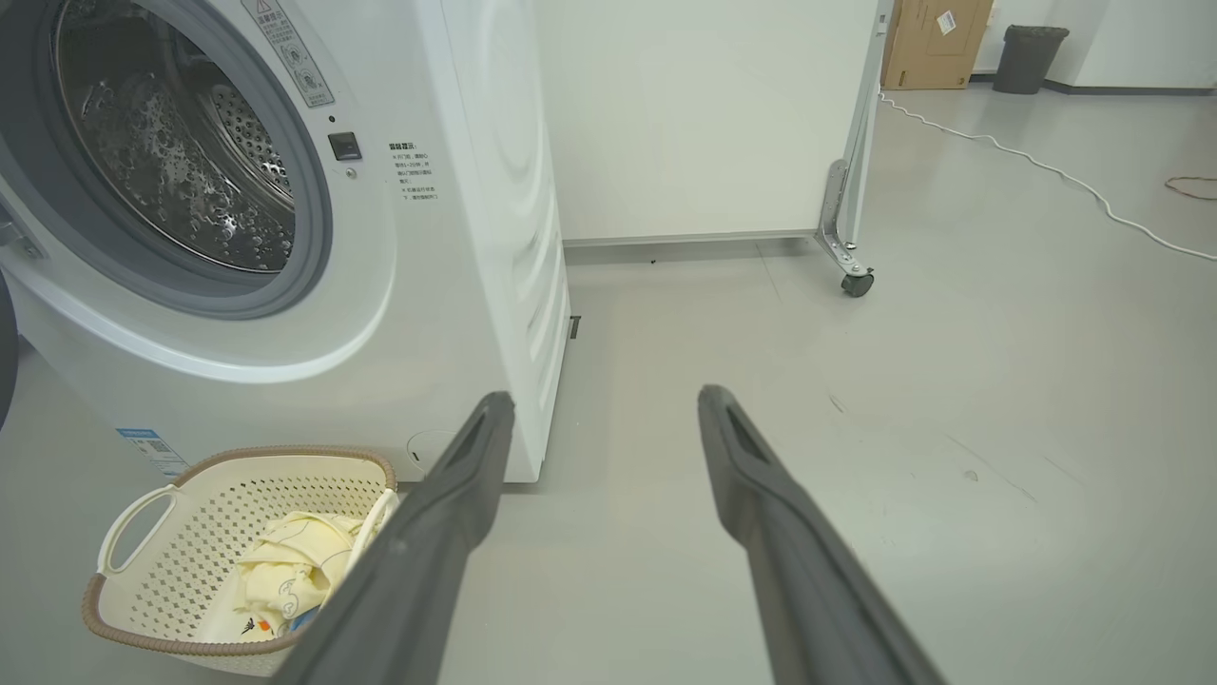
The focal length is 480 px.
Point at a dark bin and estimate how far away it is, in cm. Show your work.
Location: (1032, 57)
Opposite edges: (1002, 52), (1050, 64)
Size in the image = √((1050 − 1002)² + (64 − 52)²) = 49 px
Real size ≈ 23.8 cm
Distance from the camera = focal length × real size / size in the image = 480 × 23.8 / 49 = 233.1 cm
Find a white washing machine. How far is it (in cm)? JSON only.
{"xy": [448, 313], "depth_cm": 45.5}
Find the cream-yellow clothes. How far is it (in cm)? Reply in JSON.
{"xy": [284, 572], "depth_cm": 47.0}
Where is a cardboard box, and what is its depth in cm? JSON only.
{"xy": [936, 43], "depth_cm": 227.6}
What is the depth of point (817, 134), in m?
0.935
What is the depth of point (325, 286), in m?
0.465
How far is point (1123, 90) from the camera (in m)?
2.137
